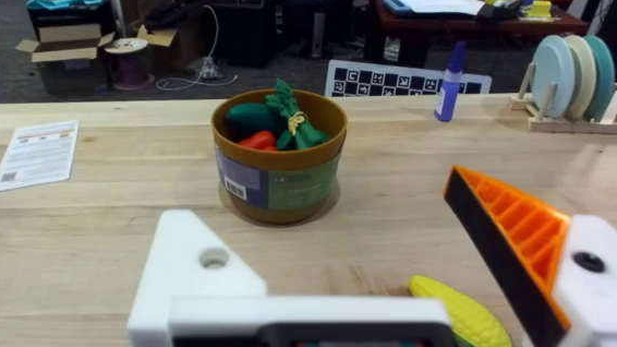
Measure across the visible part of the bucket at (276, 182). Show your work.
Actual size ≈ 12.5 cm
Edges: (216, 157), (338, 157)
Apparent size = 338 − 216 = 122 px
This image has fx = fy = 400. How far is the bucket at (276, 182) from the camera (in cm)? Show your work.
Distance = focal length × actual size ÷ apparent size = 400 × 12.5 ÷ 122 = 41.0 cm
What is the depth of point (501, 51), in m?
3.311
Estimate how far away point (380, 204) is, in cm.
44.6
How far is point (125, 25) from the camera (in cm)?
328.8
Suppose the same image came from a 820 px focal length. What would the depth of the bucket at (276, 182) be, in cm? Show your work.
Distance = focal length × actual size ÷ apparent size = 820 × 12.5 ÷ 122 = 84.0 cm
